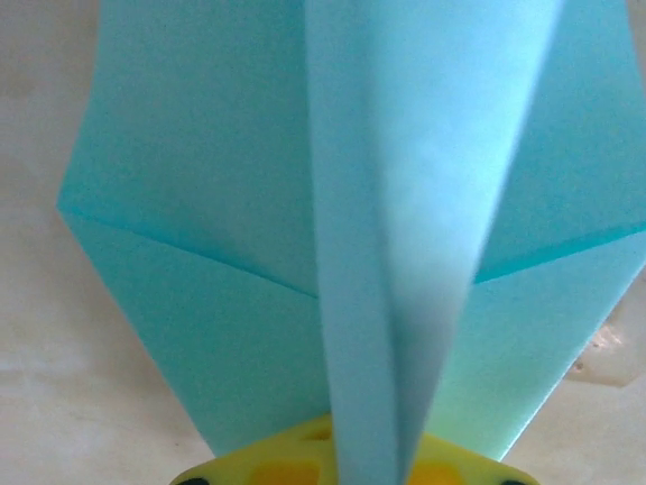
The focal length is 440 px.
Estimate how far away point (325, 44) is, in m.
0.068
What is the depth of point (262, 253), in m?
0.076
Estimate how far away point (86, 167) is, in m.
0.073
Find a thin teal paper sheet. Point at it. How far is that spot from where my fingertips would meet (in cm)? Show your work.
Where the fingertips would meet: pixel (355, 434), depth ~ 9.4 cm
Thin teal paper sheet: pixel (462, 146), depth ~ 7.4 cm
Ahead = object depth - fingertip depth = 7.4 - 9.4 = -2.0 cm
Right of the fingertips ~ 1.8 cm
Down from the fingertips ~ -5.5 cm
Distance = sqrt(ahead**2 + right**2 + down**2) = sqrt((-2.0)**2 + 1.8**2 + (-5.5)**2) = 6.1 cm
